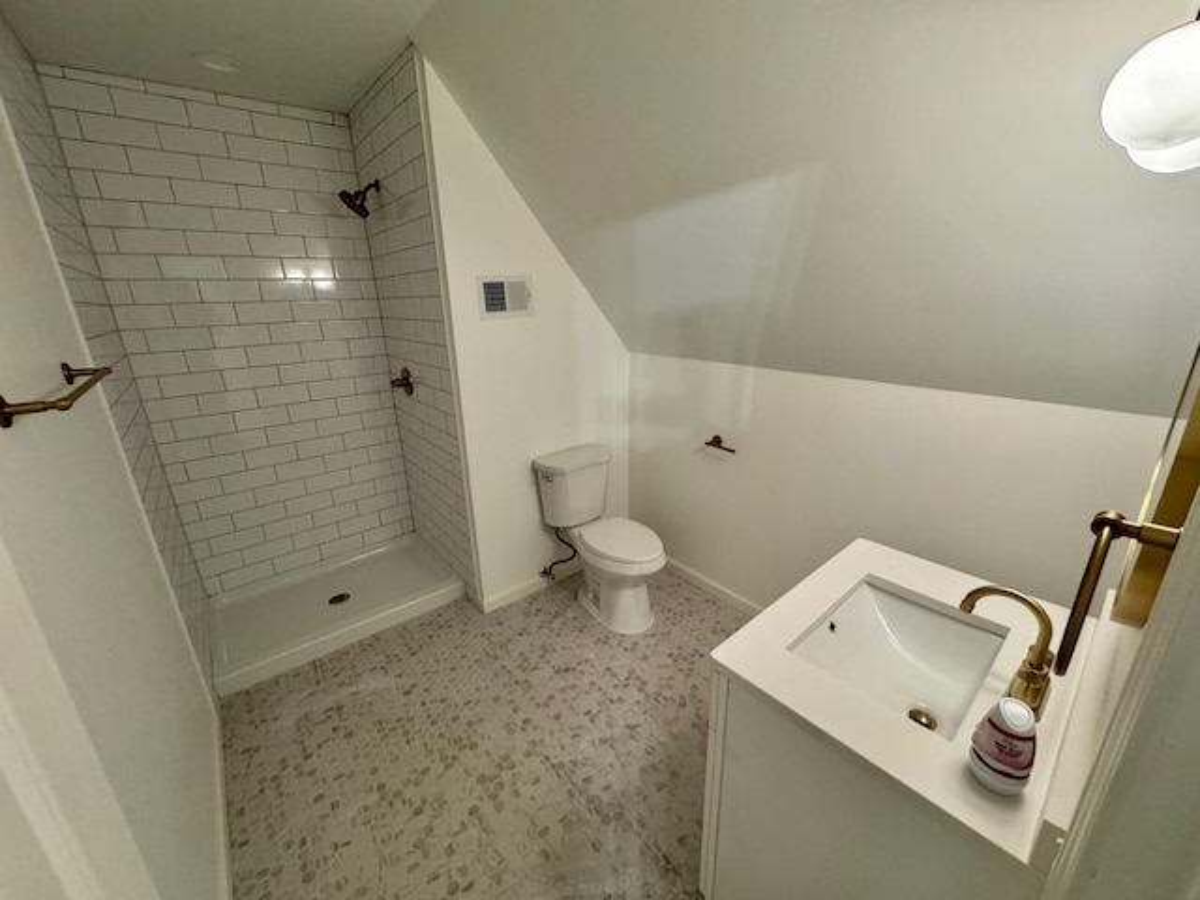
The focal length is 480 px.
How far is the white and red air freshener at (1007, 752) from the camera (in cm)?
67.1
